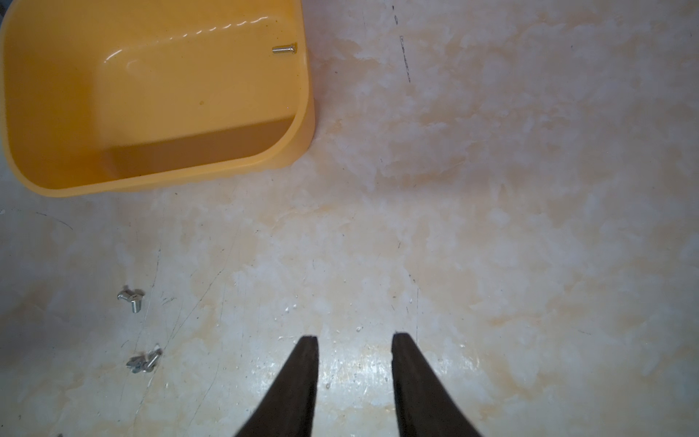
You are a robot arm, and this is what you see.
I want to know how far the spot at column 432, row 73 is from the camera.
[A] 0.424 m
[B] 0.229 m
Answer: [B] 0.229 m
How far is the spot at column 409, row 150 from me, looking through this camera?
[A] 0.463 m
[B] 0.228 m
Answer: [B] 0.228 m
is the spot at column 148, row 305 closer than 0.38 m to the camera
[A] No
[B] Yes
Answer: [B] Yes
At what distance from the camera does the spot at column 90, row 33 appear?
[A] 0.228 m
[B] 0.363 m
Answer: [A] 0.228 m
